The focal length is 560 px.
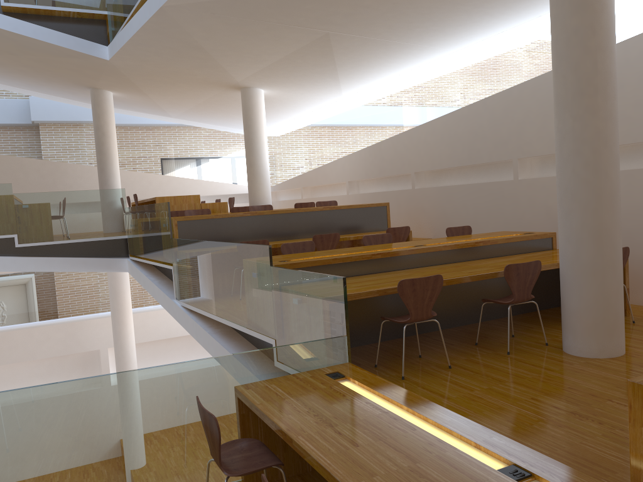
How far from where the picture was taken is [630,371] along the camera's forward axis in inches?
145

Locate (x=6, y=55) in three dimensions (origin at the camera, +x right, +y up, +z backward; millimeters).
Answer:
(-5433, 3201, -9607)

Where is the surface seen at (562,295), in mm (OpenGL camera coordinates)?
(1824, -416, -4217)

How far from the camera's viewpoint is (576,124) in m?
3.96

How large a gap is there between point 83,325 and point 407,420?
1201cm

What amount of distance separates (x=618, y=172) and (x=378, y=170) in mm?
6022

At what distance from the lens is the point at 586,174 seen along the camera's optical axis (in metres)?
3.95

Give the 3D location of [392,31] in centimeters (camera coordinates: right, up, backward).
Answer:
(88, 262, -694)

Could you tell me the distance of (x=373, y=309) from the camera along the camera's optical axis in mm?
4856

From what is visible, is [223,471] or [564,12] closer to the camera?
[223,471]

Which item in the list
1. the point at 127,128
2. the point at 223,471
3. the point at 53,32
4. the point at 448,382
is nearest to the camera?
the point at 223,471

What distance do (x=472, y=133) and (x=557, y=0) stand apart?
368 centimetres

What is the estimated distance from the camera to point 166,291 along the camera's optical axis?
24.1 ft

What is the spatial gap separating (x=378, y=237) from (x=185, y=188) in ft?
28.8

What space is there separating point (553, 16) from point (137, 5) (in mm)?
5372

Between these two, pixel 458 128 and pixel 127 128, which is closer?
pixel 458 128

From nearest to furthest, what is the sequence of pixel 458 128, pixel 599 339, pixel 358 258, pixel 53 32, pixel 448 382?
1. pixel 448 382
2. pixel 599 339
3. pixel 358 258
4. pixel 458 128
5. pixel 53 32

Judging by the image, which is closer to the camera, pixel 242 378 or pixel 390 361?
pixel 242 378

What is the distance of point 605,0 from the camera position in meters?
3.86

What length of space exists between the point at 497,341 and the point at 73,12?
26.4 ft

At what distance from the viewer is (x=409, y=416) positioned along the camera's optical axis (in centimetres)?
266

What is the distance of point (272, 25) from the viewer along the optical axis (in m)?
6.74

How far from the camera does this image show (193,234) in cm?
703
